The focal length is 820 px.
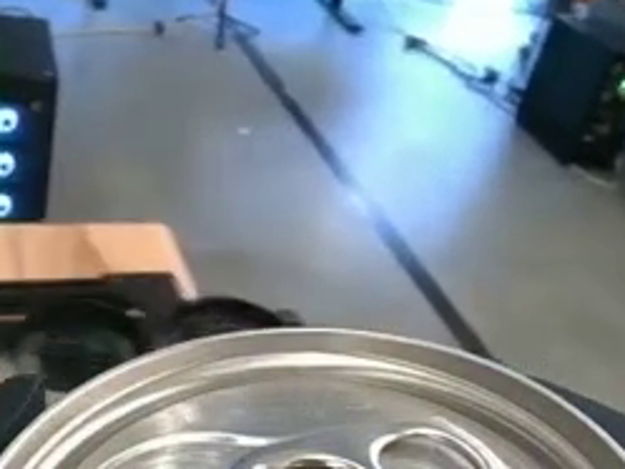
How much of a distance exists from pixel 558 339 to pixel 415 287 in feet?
1.36

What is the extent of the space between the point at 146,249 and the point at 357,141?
2.54 meters

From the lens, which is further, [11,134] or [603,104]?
[603,104]

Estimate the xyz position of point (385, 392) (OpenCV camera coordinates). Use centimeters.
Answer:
(0.7, 1.5, 7.9)

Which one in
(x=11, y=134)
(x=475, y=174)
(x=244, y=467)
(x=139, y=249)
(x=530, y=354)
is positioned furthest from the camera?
(x=475, y=174)

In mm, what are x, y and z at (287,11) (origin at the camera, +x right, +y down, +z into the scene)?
(-149, -1209, 4514)

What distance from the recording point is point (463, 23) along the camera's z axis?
458.9 cm

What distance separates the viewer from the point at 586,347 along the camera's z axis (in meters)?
2.32

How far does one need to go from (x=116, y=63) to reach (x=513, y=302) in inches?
75.98

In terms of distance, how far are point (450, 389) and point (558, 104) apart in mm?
3567

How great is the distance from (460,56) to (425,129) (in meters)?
0.85

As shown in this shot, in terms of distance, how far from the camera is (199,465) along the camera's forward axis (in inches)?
2.71

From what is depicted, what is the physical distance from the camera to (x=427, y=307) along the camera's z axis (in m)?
2.33

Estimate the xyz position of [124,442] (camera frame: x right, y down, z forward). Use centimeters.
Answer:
(-1.7, 1.9, 7.1)

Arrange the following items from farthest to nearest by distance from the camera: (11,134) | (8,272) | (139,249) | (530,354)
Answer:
(530,354)
(11,134)
(139,249)
(8,272)

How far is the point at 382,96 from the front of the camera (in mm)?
3737

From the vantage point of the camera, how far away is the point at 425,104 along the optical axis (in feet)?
12.31

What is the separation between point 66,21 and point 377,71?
1.48 meters

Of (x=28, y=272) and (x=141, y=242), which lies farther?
(x=141, y=242)

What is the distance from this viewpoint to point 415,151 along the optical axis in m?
3.28

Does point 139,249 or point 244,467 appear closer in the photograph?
point 244,467

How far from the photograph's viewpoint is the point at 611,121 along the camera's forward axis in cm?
337.9

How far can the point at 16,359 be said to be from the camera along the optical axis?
1.868 feet
